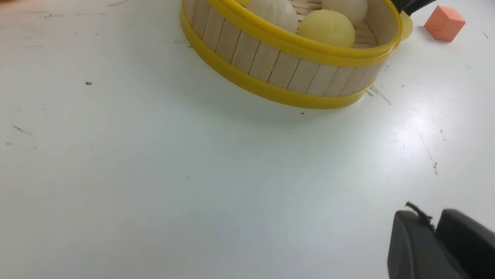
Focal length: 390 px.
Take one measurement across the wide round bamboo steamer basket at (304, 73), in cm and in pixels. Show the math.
Real size ≈ 19.8 cm
Edges: (191, 45), (397, 45)
Size in the image = 397 - 191 = 206 px
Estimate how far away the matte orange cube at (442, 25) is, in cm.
56.2
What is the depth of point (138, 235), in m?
0.233
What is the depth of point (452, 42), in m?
0.592
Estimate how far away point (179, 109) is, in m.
0.312
